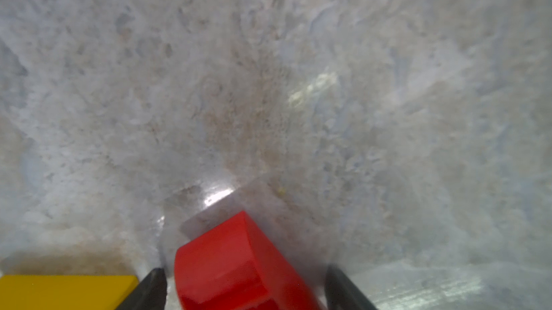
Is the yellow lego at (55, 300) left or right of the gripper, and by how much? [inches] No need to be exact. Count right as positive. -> -3
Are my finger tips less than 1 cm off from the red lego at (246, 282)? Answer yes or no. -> no
